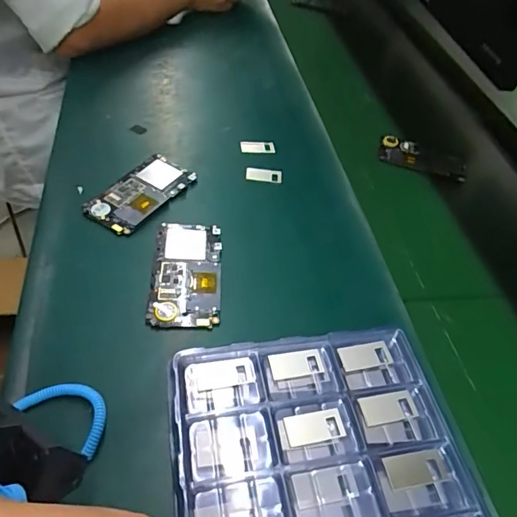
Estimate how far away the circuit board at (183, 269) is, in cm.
44.3
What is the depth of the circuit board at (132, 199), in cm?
50.6
